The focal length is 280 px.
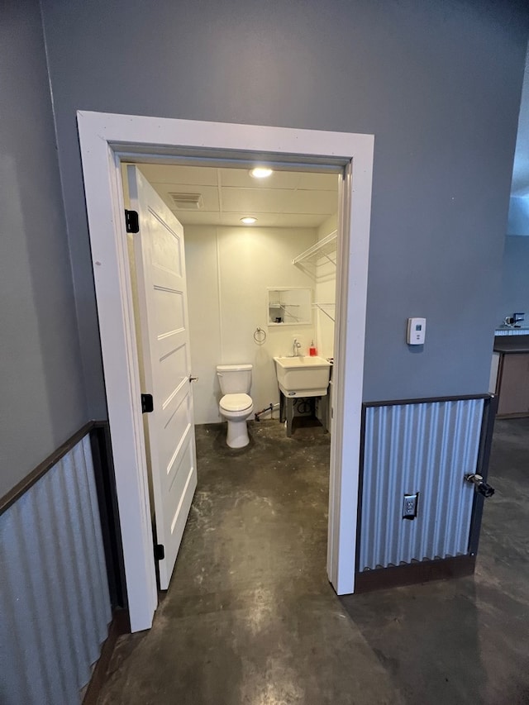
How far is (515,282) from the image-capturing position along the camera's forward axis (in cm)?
409

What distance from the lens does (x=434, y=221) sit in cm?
118

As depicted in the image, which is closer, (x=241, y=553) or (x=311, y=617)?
(x=311, y=617)

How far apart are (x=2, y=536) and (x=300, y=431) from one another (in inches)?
109

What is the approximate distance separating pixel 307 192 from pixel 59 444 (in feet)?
7.41

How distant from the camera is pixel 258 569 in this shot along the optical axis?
1.55 m

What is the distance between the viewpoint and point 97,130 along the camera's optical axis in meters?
0.93

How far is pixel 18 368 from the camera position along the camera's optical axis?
73 cm

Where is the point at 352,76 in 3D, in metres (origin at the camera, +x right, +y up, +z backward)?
(0.33, 1.02, -1.04)

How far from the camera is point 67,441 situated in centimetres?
93

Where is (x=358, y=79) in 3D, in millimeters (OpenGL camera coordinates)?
(349, 1014, -1044)

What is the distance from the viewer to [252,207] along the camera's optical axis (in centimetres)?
256

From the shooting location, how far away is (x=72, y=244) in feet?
3.26

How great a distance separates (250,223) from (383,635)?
3.28 meters

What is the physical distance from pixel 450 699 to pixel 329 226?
3204mm

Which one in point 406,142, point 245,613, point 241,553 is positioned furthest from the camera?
point 241,553

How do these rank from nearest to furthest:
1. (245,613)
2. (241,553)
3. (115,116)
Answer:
(115,116), (245,613), (241,553)

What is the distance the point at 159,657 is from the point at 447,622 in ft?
4.17

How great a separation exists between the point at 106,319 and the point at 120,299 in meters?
0.09

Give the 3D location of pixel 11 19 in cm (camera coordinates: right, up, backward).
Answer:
(-68, 90, -76)

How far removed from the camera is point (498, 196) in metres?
1.21

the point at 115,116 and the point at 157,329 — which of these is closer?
the point at 115,116
